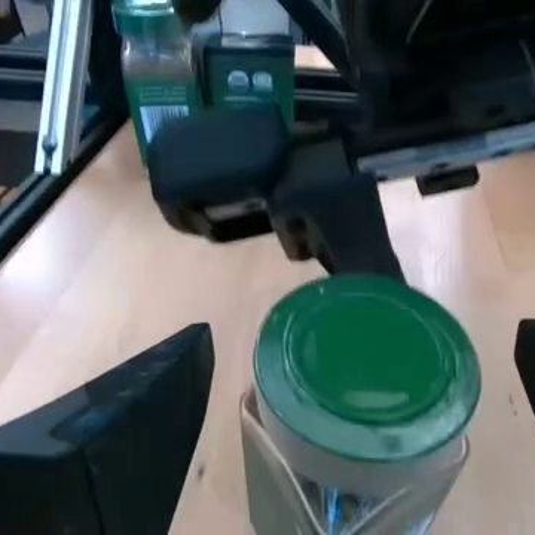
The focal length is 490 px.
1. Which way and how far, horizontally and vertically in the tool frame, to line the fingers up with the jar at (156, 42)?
Left: 4.1 inches; up: 3.2 inches
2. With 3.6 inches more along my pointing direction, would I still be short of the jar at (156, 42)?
Yes
